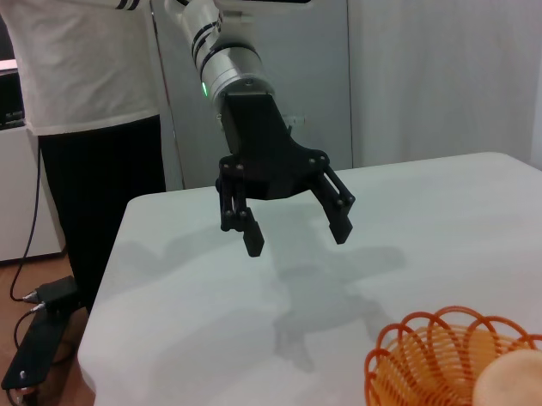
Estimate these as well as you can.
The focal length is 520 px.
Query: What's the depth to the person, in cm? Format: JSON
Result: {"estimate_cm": 98.2}
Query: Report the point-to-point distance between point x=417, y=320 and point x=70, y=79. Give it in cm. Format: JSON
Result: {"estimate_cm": 78.7}
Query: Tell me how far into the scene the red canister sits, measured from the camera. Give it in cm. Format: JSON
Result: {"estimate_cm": null}
